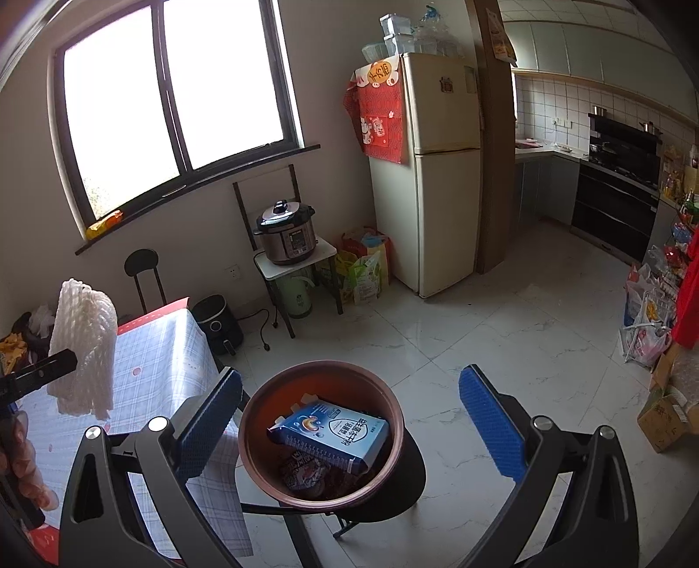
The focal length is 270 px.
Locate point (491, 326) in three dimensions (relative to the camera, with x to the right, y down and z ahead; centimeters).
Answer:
(80.6, 20.0, 135.4)

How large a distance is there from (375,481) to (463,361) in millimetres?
1070

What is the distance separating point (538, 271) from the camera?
5.416 feet

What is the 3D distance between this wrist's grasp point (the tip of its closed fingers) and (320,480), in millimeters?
342

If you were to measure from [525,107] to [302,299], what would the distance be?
339.1cm

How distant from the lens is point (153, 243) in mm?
1201

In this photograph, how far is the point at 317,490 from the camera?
0.345 metres

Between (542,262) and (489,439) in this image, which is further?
(542,262)

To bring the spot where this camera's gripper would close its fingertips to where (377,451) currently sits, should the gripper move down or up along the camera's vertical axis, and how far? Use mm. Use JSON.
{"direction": "down", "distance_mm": 205}

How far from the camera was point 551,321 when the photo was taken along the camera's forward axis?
4.170 ft

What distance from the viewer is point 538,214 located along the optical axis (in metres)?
2.238

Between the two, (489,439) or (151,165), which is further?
(151,165)

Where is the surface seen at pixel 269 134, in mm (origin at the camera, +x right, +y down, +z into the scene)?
(-491, -975, 1427)

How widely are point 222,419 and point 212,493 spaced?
0.322 metres

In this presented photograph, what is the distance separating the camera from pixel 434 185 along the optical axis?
47.51 inches

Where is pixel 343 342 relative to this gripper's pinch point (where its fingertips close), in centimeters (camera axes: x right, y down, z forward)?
(-2.5, 24.2, 131.6)

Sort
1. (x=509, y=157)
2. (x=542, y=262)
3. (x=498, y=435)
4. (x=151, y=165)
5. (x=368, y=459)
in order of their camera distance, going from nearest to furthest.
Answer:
(x=498, y=435) → (x=368, y=459) → (x=151, y=165) → (x=509, y=157) → (x=542, y=262)

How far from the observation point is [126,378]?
44.0 centimetres

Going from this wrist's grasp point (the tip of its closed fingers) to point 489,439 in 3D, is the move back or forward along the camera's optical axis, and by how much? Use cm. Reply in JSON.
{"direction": "back", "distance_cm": 4.9}

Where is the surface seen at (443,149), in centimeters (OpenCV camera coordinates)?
(46.5, -69.2, 112.5)

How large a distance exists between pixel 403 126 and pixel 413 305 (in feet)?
3.324

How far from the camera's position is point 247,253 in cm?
155.6

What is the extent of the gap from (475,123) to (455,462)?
162.1 centimetres

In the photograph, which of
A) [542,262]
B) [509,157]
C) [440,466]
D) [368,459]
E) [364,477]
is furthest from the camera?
[542,262]

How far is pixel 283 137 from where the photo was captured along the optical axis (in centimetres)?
147.4

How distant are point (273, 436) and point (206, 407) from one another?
0.355m

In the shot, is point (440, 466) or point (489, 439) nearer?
point (489, 439)
